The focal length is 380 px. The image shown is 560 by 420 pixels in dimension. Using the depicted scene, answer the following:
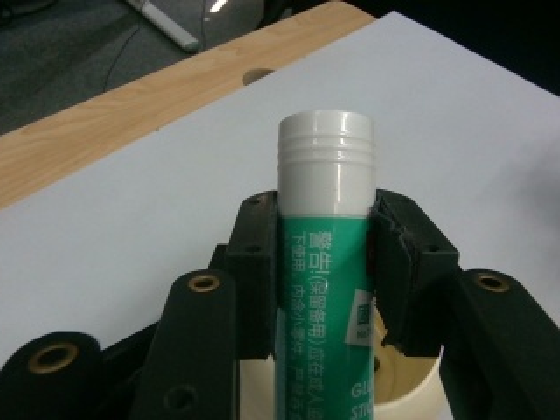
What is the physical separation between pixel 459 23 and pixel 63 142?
81.2cm

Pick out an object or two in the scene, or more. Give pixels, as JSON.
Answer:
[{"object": "green glue stick", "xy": [324, 263]}]

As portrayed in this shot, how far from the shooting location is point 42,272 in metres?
0.251

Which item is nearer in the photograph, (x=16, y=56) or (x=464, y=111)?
(x=464, y=111)

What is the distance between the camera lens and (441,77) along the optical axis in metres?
0.452

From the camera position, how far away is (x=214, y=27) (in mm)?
1668

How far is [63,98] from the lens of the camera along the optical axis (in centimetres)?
128.1

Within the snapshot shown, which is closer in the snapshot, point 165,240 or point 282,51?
point 165,240

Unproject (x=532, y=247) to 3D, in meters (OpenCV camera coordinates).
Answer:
(0.213, 0.032, 0.313)

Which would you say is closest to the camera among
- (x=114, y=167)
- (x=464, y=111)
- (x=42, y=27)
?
(x=114, y=167)

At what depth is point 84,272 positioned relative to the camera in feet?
0.833

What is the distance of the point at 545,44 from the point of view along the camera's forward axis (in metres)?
0.688

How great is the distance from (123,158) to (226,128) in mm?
94

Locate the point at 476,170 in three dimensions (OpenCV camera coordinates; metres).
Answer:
(0.190, -0.038, 0.361)

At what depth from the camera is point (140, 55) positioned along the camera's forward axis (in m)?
1.475

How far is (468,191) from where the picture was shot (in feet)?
1.124

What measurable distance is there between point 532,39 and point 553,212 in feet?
1.755

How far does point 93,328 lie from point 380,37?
0.462 m
